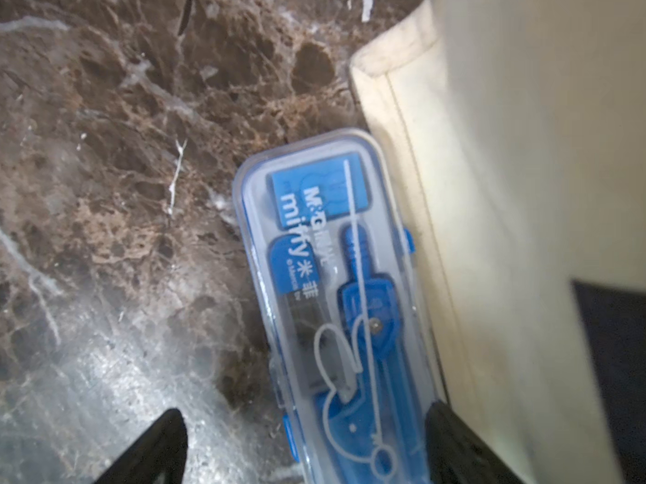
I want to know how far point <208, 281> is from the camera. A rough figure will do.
4 inches
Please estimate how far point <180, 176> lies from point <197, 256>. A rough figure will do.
1 inch
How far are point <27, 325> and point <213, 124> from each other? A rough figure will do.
4 inches
